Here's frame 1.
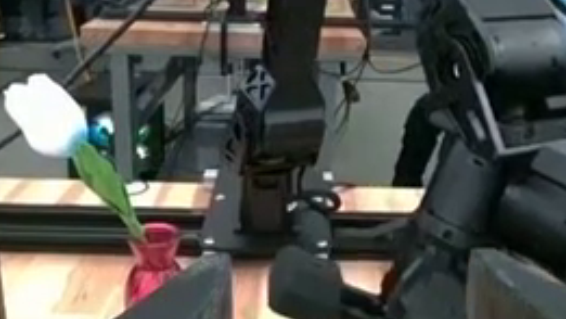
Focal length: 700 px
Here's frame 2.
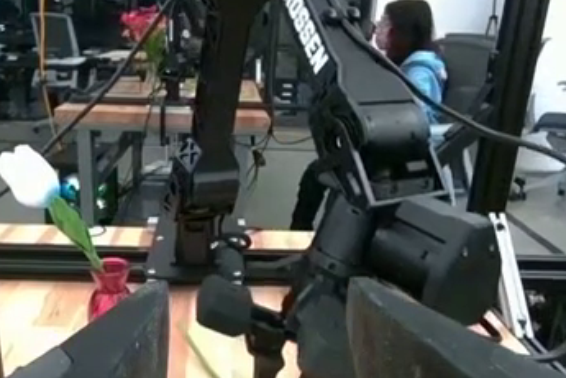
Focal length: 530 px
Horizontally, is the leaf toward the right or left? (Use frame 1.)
Left
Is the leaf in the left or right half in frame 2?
Left
